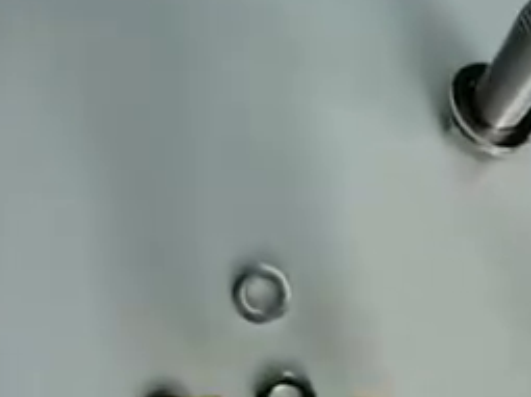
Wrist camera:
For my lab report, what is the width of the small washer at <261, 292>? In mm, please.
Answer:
19mm
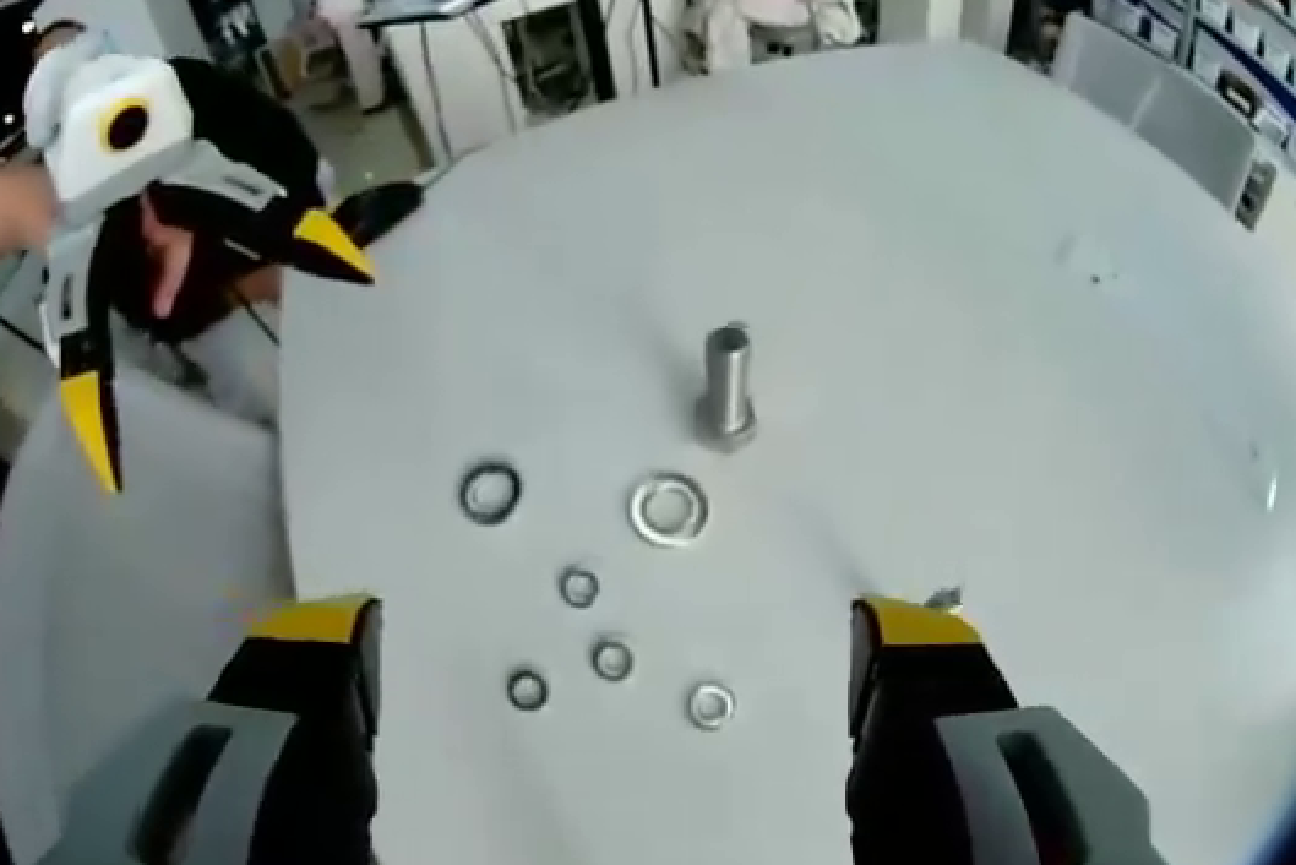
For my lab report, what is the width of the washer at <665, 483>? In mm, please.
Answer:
37mm
